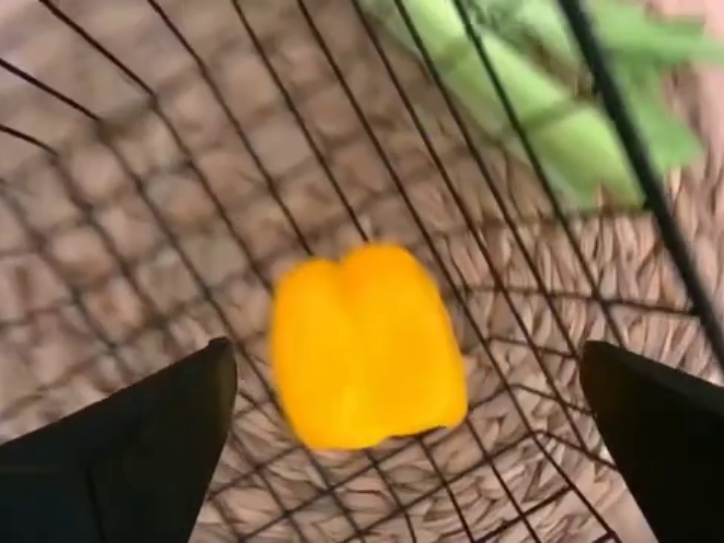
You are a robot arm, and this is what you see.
Question: Along the viewing direction, how far away is point (503, 279)?
Answer: 24.4 cm

Question: How much distance lies between point (370, 343) and the yellow toy pepper near (365, 350), point to point?
Answer: 0.3 cm

Question: Camera distance of the yellow toy pepper near (365, 350)?
Answer: 15.3 cm

Question: Which lies at the greater depth: point (370, 343) or point (386, 233)?
Answer: point (386, 233)

Question: Depth of point (662, 109) from the viewer?
Answer: 22.9 cm

Question: the depth at point (610, 252)?
Answer: 24.6 cm

Question: Tell me the distance from the viewpoint to point (35, 308).
Answer: 22.6 cm

Question: Between point (386, 522) and point (503, 279), what's the distance?
Answer: 13.9 cm

